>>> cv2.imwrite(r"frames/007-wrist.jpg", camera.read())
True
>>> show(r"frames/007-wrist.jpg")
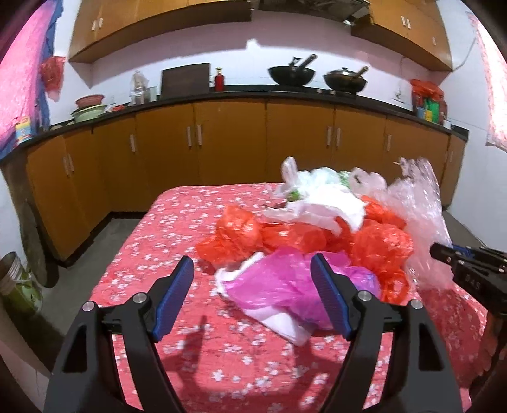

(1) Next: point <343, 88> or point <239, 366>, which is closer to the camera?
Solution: Point <239, 366> is the nearer one.
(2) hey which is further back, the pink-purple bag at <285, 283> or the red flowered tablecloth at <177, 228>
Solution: Looks like the red flowered tablecloth.
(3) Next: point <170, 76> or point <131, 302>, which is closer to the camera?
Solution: The nearer one is point <131, 302>.
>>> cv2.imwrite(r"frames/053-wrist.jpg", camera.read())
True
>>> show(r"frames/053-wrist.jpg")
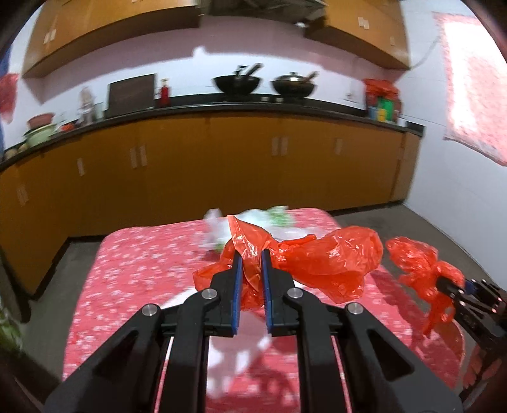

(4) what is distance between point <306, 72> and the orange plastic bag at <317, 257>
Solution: It's about 1770 mm.
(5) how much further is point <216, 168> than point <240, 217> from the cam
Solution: Roughly 683 mm farther from the camera.
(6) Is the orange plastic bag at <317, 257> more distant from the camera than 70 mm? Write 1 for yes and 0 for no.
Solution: 1
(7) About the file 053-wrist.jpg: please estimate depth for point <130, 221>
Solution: 1012 mm from the camera.
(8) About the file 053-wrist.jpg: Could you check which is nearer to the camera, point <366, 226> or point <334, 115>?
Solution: Point <334, 115> is closer to the camera.
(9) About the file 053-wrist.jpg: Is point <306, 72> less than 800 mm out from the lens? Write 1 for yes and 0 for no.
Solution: 0
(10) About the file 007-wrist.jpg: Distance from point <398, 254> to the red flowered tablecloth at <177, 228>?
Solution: Just about 295 mm.
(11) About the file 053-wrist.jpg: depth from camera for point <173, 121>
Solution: About 840 mm from the camera.
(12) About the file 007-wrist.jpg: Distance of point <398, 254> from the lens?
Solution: 144 mm, roughly.
